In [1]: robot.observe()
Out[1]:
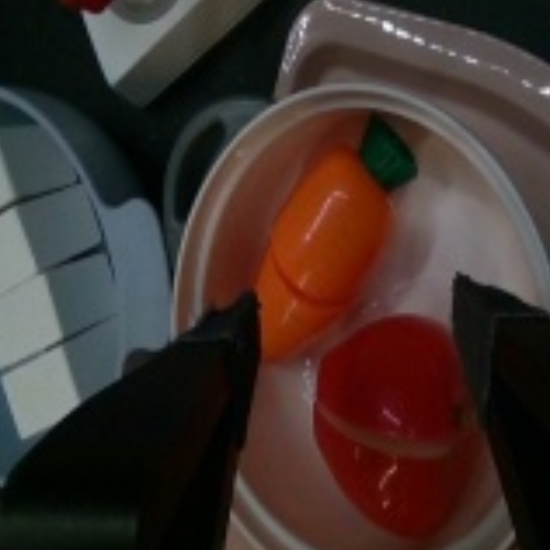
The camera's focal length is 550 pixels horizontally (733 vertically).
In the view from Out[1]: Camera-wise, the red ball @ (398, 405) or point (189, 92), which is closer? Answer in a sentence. The red ball @ (398, 405) is the nearer one.
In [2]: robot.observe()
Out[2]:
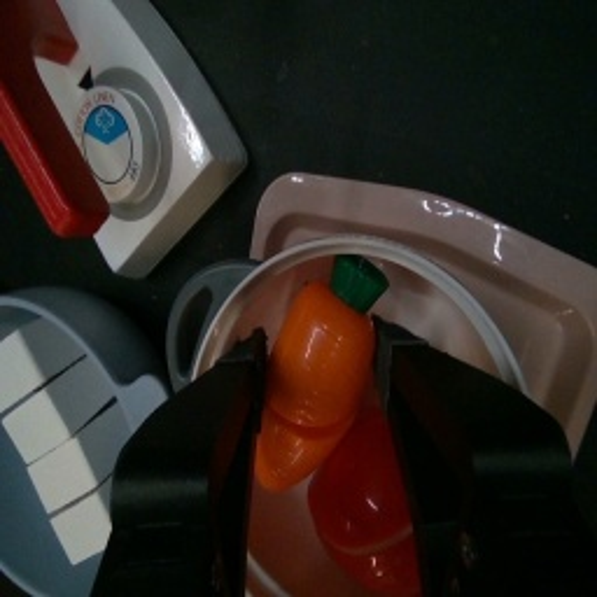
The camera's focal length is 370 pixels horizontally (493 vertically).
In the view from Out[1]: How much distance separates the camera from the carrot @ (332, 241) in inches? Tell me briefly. About 7.3 inches from the camera.
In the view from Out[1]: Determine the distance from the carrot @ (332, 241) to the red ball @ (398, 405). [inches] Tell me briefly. Estimated: 1.8 inches.
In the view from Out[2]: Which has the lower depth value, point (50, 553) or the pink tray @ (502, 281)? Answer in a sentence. That's the pink tray @ (502, 281).
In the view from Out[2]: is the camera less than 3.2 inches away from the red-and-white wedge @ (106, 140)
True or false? False.
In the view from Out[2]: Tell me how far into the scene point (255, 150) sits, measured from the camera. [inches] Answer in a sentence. The camera is 7.1 inches from point (255, 150).
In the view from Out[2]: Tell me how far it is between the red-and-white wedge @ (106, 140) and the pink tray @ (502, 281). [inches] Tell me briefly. ~6.9 inches
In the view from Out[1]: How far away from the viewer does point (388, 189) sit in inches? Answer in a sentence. It's 7.4 inches away.
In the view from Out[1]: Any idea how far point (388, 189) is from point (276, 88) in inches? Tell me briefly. Roughly 2.1 inches.
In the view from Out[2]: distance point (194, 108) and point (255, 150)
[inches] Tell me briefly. Roughly 1.3 inches.
